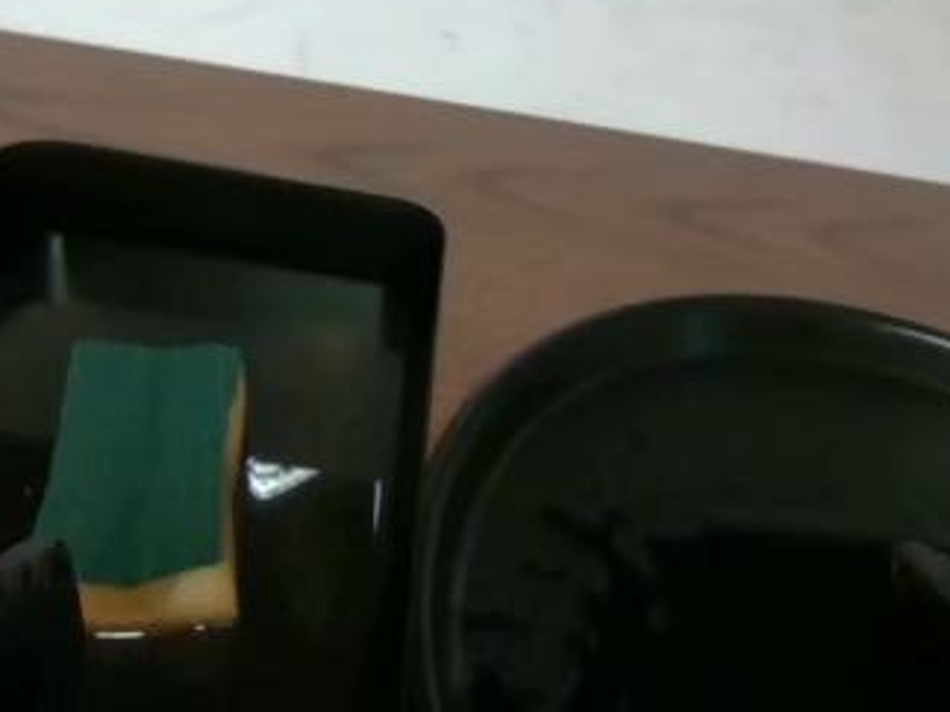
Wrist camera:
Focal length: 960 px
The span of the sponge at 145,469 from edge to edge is 5.1 cm.
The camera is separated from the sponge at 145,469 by 27.8 cm.
